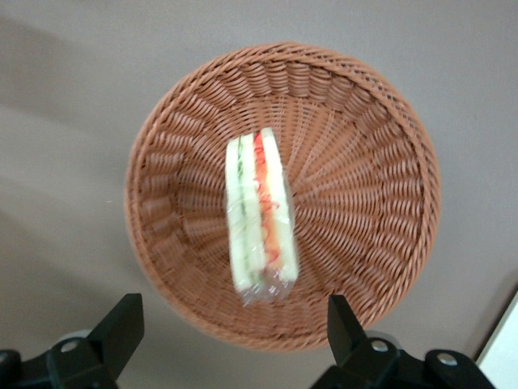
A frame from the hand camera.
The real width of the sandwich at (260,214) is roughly 5.0 centimetres.
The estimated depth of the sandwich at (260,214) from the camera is 25.0 centimetres.
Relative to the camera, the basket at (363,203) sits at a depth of 32.6 centimetres.
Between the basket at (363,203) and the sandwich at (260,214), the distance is 13.2 centimetres.
